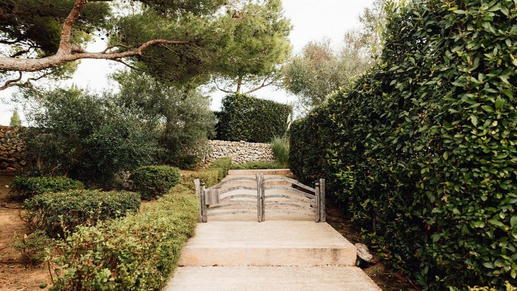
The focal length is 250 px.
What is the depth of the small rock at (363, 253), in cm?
396.5
